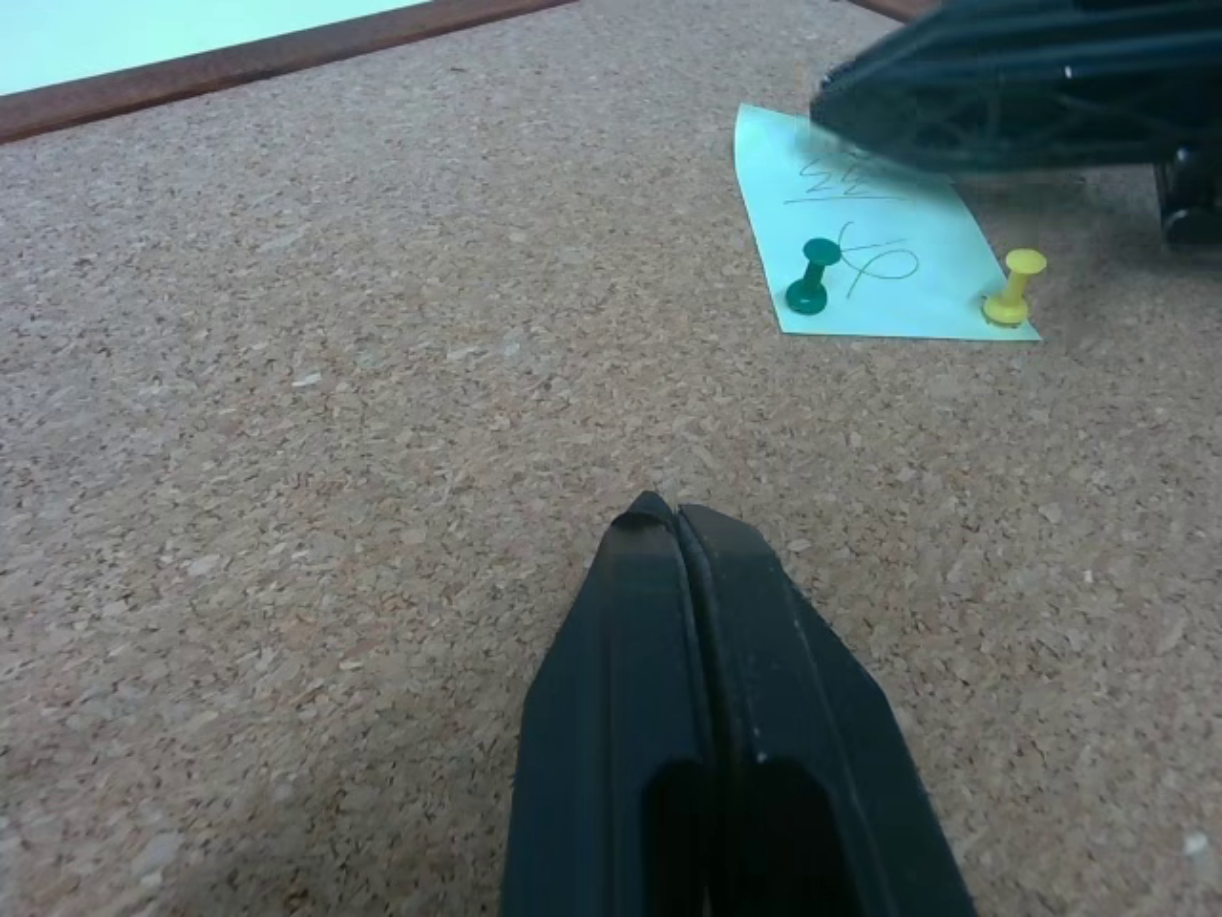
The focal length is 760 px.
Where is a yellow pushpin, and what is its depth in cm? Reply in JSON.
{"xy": [1014, 283], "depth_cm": 14.1}
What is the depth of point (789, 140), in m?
0.188
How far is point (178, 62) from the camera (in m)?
0.191
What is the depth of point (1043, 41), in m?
0.142
